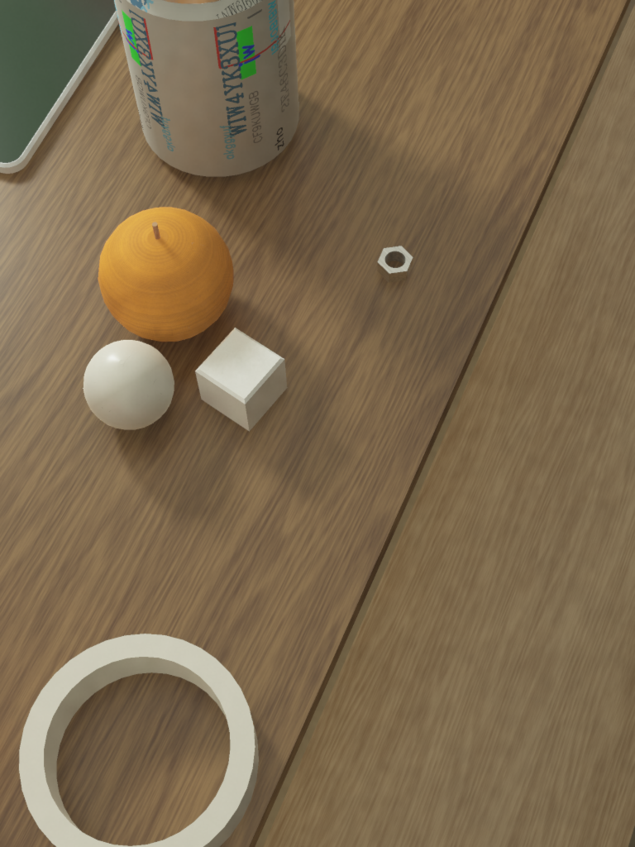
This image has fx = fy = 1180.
* **the ball at [128, 385] depth from viewpoint:** 541 millimetres
* **the nut at [398, 256] depth from viewpoint:** 616 millimetres
* **the cube at [241, 379] depth from viewpoint:** 553 millimetres
* **the spot at pixel [253, 222] depth from viewpoint:** 633 millimetres
* **the spot at pixel [168, 238] depth from viewpoint:** 554 millimetres
